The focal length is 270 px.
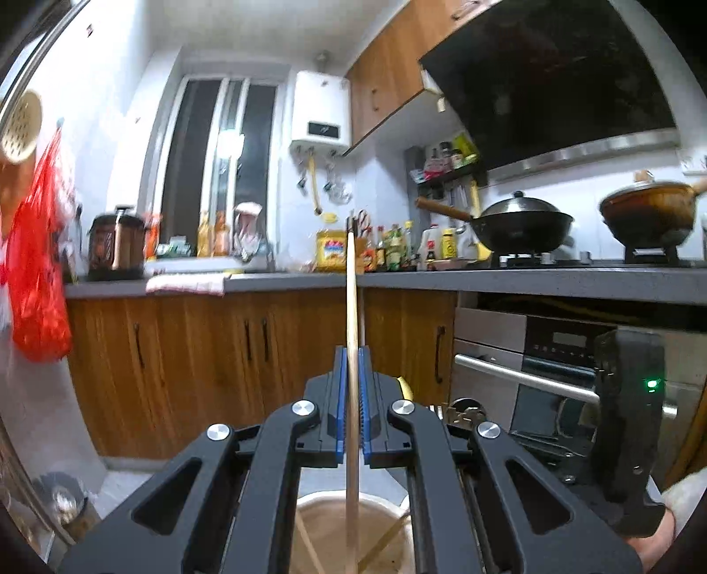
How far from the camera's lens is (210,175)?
139.6 centimetres

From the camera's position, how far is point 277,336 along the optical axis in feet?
3.011

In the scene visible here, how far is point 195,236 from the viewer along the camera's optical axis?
1359 mm

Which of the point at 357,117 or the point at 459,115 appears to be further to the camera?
the point at 357,117

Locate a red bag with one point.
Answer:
[36,274]

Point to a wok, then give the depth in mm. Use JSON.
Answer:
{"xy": [522, 225], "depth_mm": 613}

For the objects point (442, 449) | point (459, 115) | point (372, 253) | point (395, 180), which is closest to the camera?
point (442, 449)

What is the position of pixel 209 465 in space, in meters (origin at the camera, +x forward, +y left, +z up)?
(0.052, 0.036, -0.045)

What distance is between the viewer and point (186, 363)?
77.8cm

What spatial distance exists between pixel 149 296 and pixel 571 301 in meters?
1.099

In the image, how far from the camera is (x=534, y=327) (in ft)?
1.356

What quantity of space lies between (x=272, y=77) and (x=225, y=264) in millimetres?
1428

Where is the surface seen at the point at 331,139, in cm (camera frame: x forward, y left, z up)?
(138.1, 11.1, 86.0)

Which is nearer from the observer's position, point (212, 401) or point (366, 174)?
point (212, 401)

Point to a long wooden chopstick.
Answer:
[351, 287]

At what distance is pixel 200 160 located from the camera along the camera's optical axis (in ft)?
4.468

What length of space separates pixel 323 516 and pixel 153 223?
1.646m

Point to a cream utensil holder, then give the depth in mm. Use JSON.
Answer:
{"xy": [318, 504], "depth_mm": 124}

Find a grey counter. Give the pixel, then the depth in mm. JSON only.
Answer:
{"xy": [530, 283], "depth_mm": 391}

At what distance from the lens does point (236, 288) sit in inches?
32.39

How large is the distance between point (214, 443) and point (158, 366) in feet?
3.080

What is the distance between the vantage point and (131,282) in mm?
672
